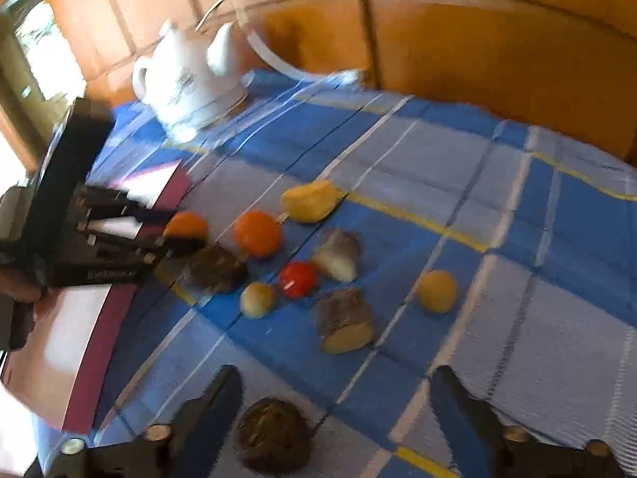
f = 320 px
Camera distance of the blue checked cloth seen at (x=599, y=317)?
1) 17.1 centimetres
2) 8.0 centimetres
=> 1
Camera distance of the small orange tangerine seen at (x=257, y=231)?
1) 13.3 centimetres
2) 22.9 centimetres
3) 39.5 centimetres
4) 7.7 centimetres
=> 2
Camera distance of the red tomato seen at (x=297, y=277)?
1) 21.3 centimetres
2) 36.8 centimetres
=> 1
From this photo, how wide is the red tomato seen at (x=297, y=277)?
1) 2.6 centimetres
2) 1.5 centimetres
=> 1
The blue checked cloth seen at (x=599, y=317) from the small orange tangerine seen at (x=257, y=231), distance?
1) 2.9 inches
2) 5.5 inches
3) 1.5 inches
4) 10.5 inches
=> 4
